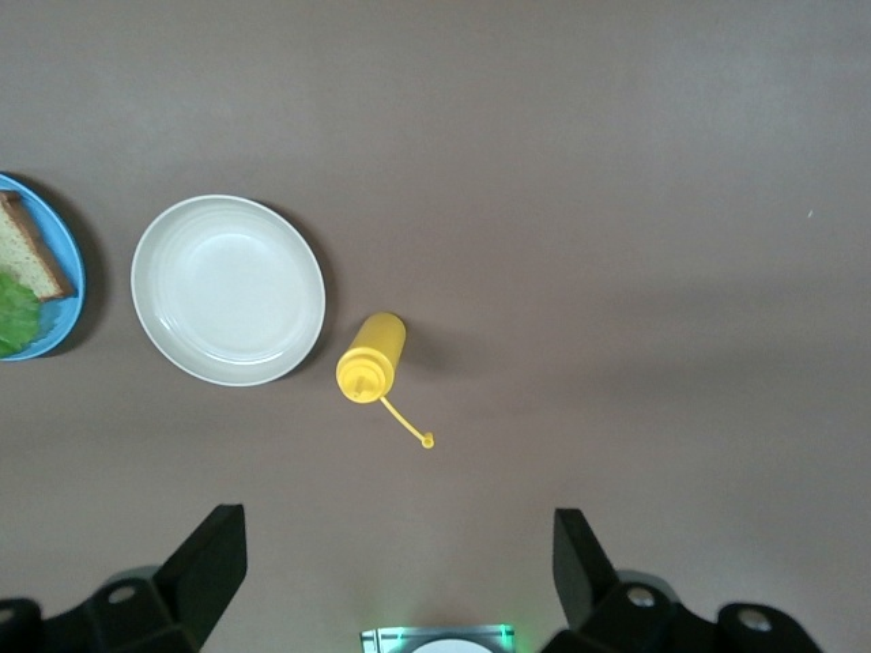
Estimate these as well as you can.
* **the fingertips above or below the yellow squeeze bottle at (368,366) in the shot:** below
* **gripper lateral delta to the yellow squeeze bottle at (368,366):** 4.3 cm left
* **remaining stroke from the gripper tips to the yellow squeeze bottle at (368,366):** 25.9 cm
